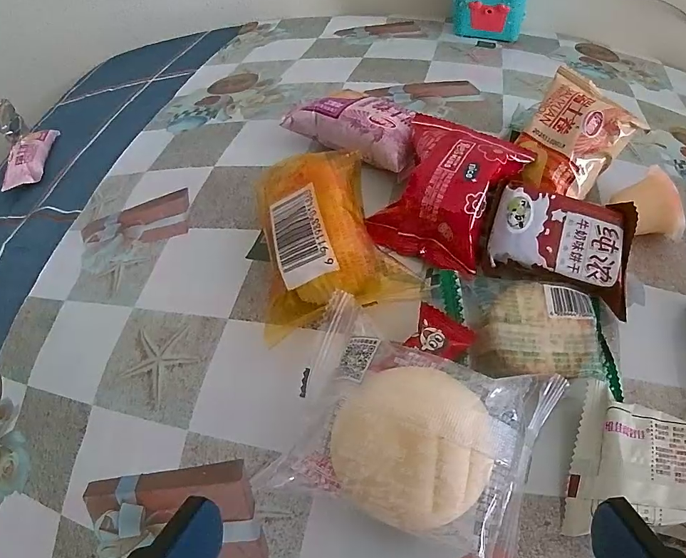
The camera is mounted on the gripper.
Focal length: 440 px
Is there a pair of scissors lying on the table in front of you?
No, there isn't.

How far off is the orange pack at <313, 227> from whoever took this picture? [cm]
19.5

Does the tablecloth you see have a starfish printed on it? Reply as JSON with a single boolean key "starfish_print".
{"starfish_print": true}

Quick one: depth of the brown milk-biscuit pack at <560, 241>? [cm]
19.1

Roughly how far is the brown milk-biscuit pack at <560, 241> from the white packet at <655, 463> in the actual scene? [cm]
11.1

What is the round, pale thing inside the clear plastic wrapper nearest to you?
It looks like a round, pale bun or cake sealed in clear plastic.

